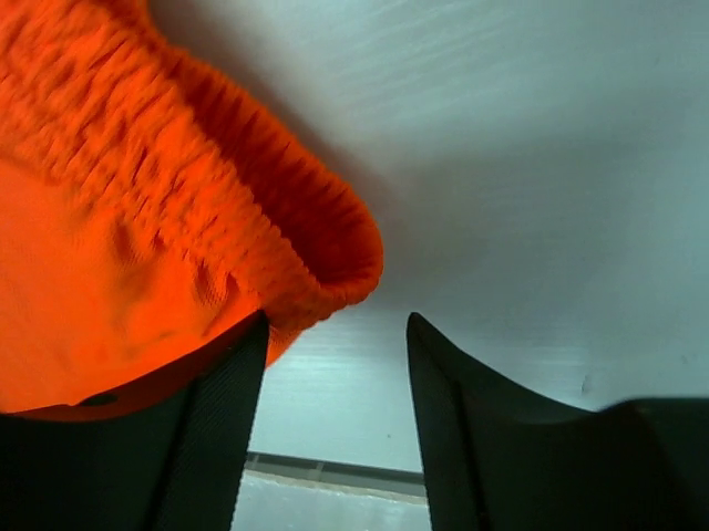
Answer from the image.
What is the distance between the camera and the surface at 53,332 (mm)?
Approximately 228 millimetres.
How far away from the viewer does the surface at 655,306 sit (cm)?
12.9 centimetres from the camera.
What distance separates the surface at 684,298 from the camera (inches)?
Roughly 4.9 inches from the viewpoint.
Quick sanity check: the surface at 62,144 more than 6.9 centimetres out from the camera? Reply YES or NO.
YES
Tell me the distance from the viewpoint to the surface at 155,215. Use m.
Its depth is about 0.131 metres.
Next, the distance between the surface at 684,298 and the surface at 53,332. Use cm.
About 27.6 centimetres.
